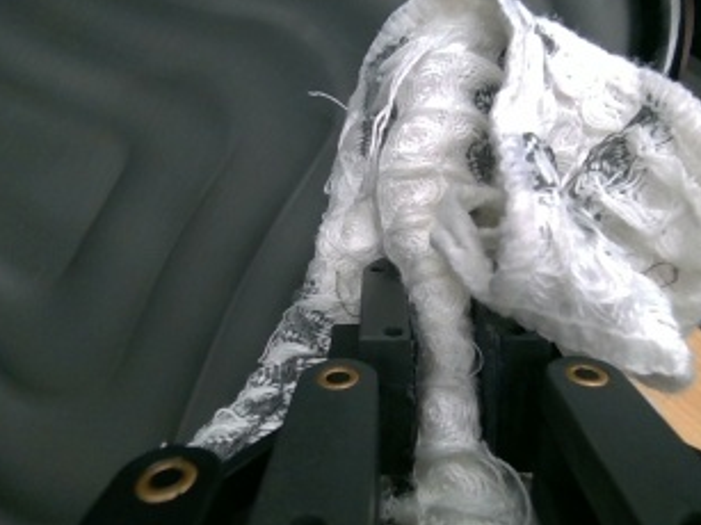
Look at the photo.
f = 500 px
the spot at pixel column 345, row 284 behind the cloth seen at column 544, row 204 (depth) (mm):
31
the spot at pixel column 78, row 386 behind the spot at pixel column 597, row 368 (depth) (mm):
178
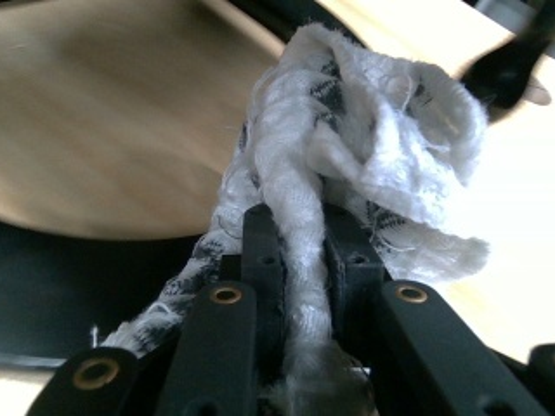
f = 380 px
the spot at pixel column 182, row 65 behind the white cloth seen at column 365, row 137 (depth) (mm):
93
the spot at pixel column 515, row 281 behind the spot at pixel column 254, row 349 (depth) (mm):
113
